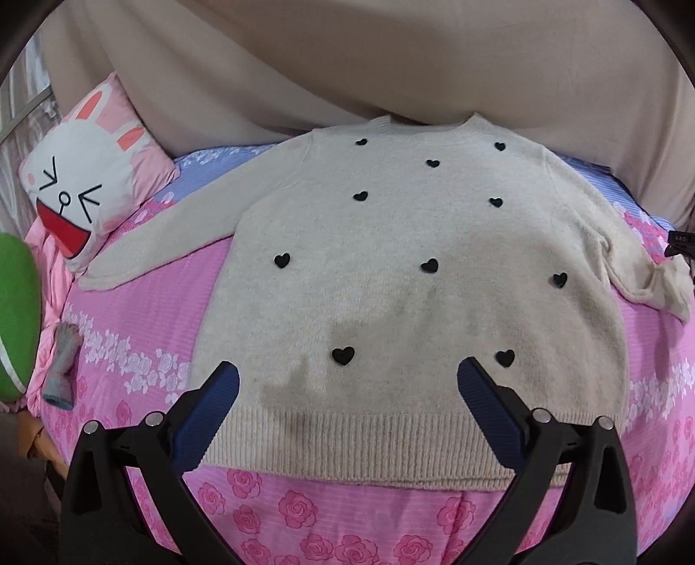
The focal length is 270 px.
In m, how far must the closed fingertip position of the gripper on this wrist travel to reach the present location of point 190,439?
0.085

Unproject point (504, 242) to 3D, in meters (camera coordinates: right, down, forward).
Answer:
(0.172, -0.047, 0.253)

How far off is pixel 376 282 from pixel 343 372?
3.50 inches

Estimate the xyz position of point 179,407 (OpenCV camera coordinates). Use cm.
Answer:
(-5.6, 4.1, 6.8)

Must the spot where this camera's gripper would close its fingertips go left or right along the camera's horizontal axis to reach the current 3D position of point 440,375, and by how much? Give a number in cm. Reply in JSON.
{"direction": "right", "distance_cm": 7.5}

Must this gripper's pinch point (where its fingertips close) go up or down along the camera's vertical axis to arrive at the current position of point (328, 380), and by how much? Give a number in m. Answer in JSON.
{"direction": "down", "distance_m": 0.043}

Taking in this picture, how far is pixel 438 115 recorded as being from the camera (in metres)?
0.345

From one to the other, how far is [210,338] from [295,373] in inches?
3.83

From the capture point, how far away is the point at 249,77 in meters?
0.320

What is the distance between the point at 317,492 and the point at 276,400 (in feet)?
0.285

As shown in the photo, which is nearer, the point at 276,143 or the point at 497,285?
the point at 497,285

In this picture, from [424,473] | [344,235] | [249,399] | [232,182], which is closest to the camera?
[424,473]

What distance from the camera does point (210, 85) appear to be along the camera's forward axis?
12.79 inches

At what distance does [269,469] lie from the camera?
6.59 inches

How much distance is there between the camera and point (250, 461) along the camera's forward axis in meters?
0.173

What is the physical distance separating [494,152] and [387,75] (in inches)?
7.90

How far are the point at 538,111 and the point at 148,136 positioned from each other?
0.739 meters

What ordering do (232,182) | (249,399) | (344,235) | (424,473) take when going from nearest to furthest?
(424,473) → (249,399) → (344,235) → (232,182)

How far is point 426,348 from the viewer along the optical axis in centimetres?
20.9

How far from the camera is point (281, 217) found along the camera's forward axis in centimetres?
30.7

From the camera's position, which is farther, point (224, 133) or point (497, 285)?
point (224, 133)

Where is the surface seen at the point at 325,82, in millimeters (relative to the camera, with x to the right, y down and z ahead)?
(-34, -321, 332)

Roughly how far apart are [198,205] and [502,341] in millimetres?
447

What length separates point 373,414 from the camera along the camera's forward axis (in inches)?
7.37

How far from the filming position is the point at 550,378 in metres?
0.171

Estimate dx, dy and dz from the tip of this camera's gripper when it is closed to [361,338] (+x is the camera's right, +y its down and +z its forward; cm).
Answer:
(1.2, 1.1, 9.2)

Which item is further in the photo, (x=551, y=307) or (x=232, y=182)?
(x=232, y=182)
